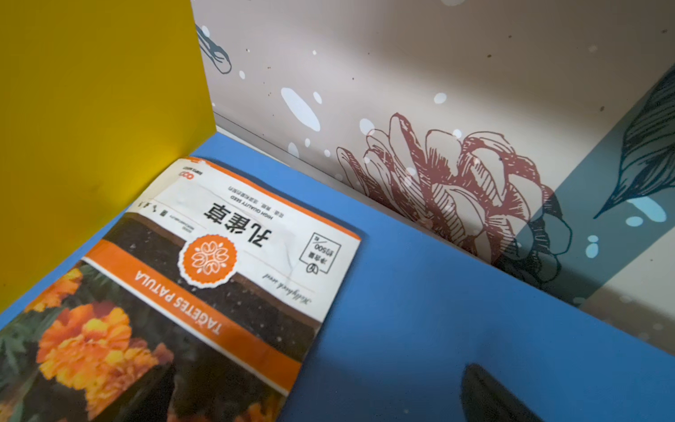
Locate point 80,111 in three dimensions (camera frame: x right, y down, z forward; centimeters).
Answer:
(-9.7, -3.5, 10.5)

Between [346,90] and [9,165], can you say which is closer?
[9,165]

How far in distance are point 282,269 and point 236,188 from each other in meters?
0.05

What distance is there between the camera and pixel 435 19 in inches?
10.18

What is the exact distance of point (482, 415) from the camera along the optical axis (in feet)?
0.27

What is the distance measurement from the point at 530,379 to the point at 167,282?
150 millimetres

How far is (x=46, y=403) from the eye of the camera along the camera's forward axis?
3.59 inches

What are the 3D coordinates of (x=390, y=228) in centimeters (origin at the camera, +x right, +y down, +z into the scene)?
(2.7, 0.8, 16.0)

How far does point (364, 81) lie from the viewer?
12.53 inches

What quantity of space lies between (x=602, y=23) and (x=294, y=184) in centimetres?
23.4

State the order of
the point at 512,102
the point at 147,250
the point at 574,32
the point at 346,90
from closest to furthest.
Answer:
the point at 147,250, the point at 574,32, the point at 512,102, the point at 346,90

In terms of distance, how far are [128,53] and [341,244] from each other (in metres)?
0.12

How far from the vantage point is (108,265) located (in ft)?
0.39

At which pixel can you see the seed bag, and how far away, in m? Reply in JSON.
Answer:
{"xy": [206, 294], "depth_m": 0.120}

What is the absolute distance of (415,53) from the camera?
282 millimetres

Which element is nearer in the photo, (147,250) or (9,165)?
(9,165)

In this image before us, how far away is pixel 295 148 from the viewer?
1.360 ft

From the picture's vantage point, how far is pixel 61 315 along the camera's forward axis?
0.348 ft
